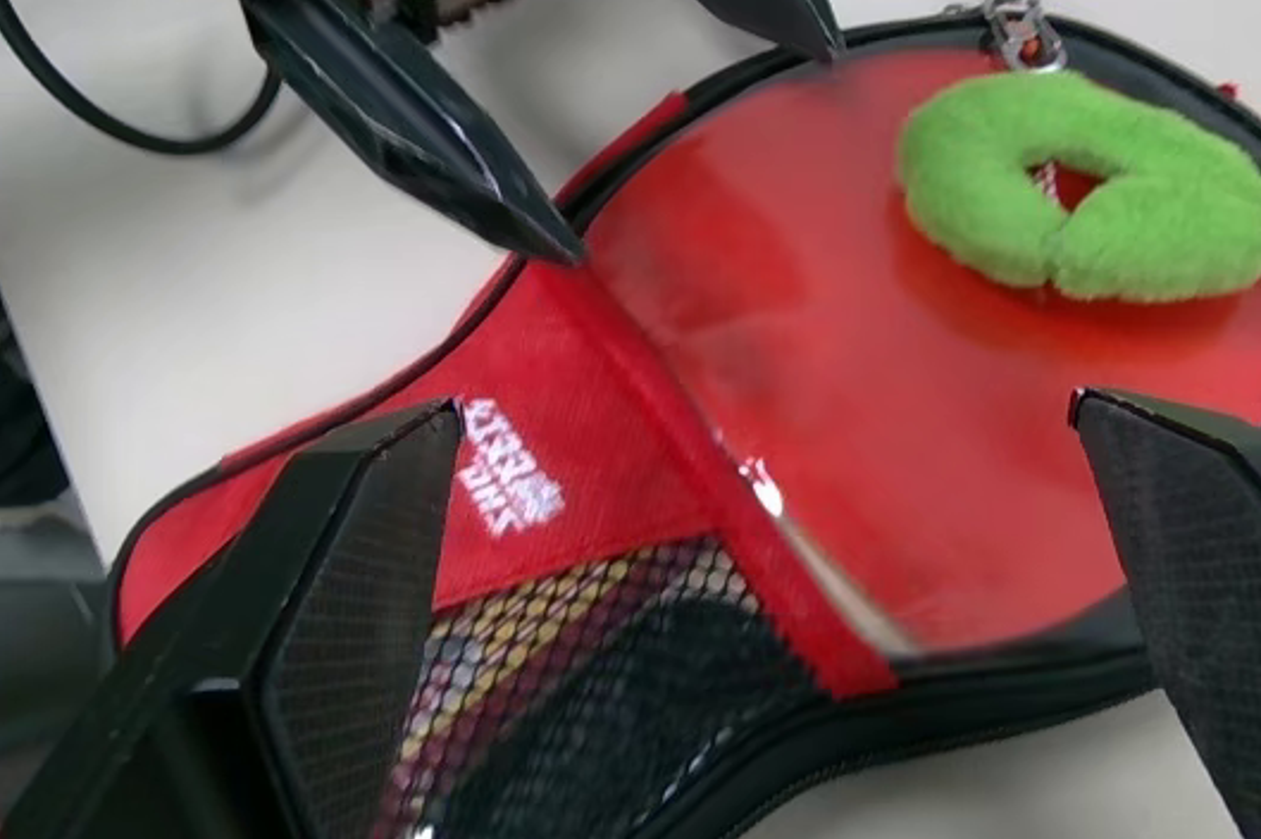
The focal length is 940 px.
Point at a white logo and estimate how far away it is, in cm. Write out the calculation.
Pixel: (513, 468)
Endpoints: (467, 493), (526, 448)
Span in the image = sqrt((526 - 467)**2 + (493 - 448)**2) = 74 px
Real span ~ 1.5 cm
Distance = focal length * real span / span in the image = 940 * 1.5 / 74 = 19.1 cm
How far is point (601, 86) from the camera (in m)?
0.244
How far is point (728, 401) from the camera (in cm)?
20.0
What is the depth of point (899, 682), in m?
0.167
